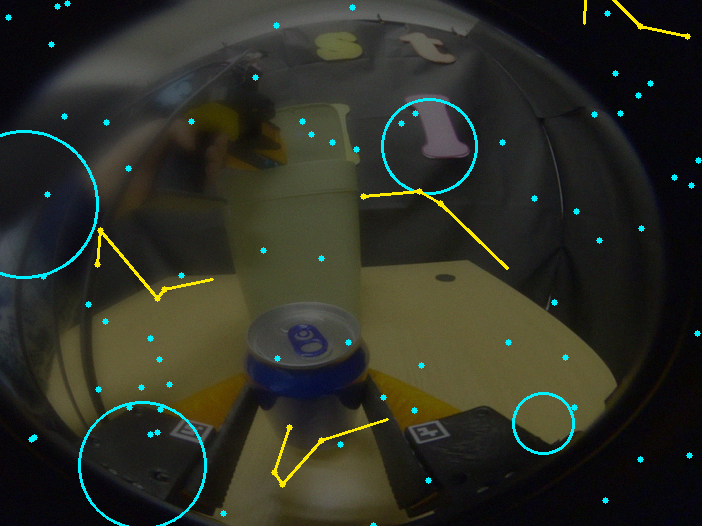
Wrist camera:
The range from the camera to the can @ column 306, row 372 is 9.3 centimeters.
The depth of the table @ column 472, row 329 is 34.8 centimeters.
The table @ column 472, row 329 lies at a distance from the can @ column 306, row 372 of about 35.0 centimeters.
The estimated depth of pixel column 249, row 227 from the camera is 29.0 centimeters.
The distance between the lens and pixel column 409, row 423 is 7.7 centimeters.
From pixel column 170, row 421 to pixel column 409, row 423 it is 10.2 centimeters.
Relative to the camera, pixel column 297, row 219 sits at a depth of 28.9 centimeters.
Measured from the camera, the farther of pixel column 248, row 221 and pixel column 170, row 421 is pixel column 248, row 221.
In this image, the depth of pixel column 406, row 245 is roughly 75.0 centimeters.
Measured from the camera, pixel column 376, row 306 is 47.0 centimeters away.
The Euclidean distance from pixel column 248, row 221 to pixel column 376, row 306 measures 31.0 centimeters.
